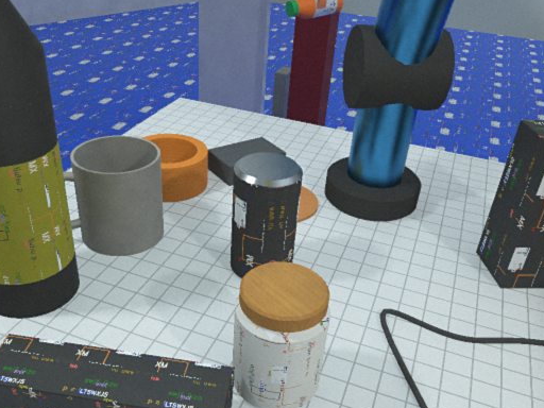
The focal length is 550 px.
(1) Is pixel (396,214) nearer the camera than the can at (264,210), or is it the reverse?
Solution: The can at (264,210).
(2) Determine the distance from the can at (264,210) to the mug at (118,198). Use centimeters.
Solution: 15.2 cm.
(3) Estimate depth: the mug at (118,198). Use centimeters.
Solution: 54.8 cm.
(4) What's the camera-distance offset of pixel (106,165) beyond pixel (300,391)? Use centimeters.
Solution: 20.5 cm.
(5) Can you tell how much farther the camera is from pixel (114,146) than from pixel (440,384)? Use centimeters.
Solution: 14.7 cm.
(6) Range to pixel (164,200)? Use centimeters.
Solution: 68.3 cm.
